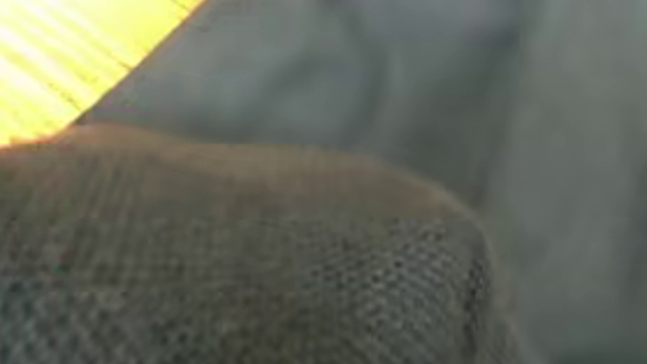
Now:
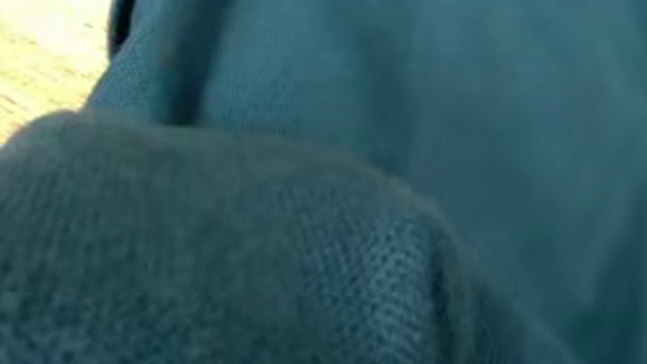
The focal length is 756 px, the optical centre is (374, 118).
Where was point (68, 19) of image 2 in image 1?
out of view
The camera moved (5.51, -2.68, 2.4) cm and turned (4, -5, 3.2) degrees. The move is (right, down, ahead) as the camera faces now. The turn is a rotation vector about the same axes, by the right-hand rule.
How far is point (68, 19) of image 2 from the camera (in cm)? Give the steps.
Match in image 1: out of view, so can't triangulate
Depth ~ 22.1 cm
